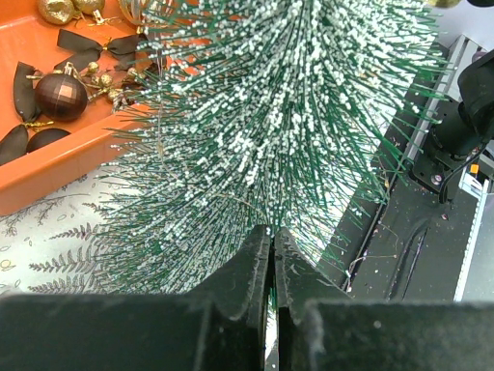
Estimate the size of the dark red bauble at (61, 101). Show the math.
Physical size ≈ 4.7 cm
Opposite edges: (61, 73), (61, 121)
Size in pixels = 121 - 73 = 48 px
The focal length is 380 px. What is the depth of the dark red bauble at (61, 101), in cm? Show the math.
Distance from the camera = focal length · physical size / size in pixels = 380 · 4.7 / 48 = 37.2 cm
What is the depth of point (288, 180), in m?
0.140
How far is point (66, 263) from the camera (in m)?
0.340
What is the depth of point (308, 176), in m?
0.140
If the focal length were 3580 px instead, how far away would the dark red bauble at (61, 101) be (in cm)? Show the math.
Distance from the camera = focal length · physical size / size in pixels = 3580 · 4.7 / 48 = 350.5 cm
